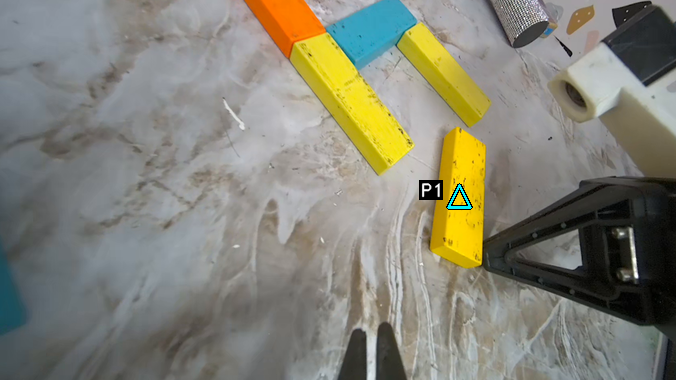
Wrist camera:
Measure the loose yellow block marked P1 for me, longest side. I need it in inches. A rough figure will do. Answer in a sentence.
I'd put the loose yellow block marked P1 at 4 inches.

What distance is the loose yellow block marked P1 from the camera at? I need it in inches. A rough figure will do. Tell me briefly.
7 inches, roughly.

